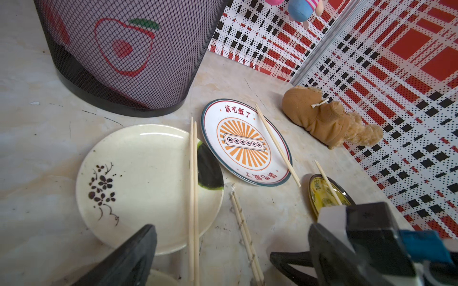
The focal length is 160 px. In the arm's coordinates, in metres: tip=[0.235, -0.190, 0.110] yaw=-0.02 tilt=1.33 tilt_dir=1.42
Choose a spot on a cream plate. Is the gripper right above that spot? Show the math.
Cream plate: at (132, 180)
Spot straight below the gripper: (189, 264)
Error right in the image ≈ -0.075 m
Error up in the image ≈ 0.070 m
Image right, in the arm's axes = (cos(yaw), sin(yaw)) = (cos(-0.02), sin(-0.02)) = (1.000, -0.020)
Image up, in the arm's axes = (-sin(yaw), cos(yaw)) = (0.020, 1.000)
Move = error right · image right + error up · image up = -0.075 · (1.000, -0.020) + 0.070 · (0.020, 1.000) = (-0.074, 0.072) m
Target = tip + move = (0.235, -0.190) + (-0.074, 0.072) = (0.161, -0.118) m
Distance to move = √((-0.074)² + 0.072²) = 0.103 m
Lined up (within 0.02 m)? 0.103 ≥ 0.02, so no
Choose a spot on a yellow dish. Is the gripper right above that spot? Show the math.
Yellow dish: at (320, 195)
Spot straight below the gripper: (189, 264)
Error right in the image ≈ 0.260 m
Error up in the image ≈ 0.141 m
Image right, in the arm's axes = (cos(yaw), sin(yaw)) = (cos(-0.02), sin(-0.02)) = (1.000, -0.020)
Image up, in the arm's axes = (-sin(yaw), cos(yaw)) = (0.020, 1.000)
Move = error right · image right + error up · image up = 0.260 · (1.000, -0.020) + 0.141 · (0.020, 1.000) = (0.263, 0.136) m
Target = tip + move = (0.235, -0.190) + (0.263, 0.136) = (0.498, -0.054) m
Distance to move = √(0.263² + 0.136²) = 0.296 m
Lined up (within 0.02 m)? 0.296 ≥ 0.02, so no
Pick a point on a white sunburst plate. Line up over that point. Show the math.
White sunburst plate: at (236, 134)
Spot straight below the gripper: (189, 264)
Error right in the image ≈ 0.059 m
Error up in the image ≈ 0.212 m
Image right, in the arm's axes = (cos(yaw), sin(yaw)) = (cos(-0.02), sin(-0.02)) = (1.000, -0.020)
Image up, in the arm's axes = (-sin(yaw), cos(yaw)) = (0.020, 1.000)
Move = error right · image right + error up · image up = 0.059 · (1.000, -0.020) + 0.212 · (0.020, 1.000) = (0.063, 0.211) m
Target = tip + move = (0.235, -0.190) + (0.063, 0.211) = (0.298, 0.021) m
Distance to move = √(0.063² + 0.211²) = 0.220 m
Already lined up (within 0.02 m)? 0.220 ≥ 0.02, so no
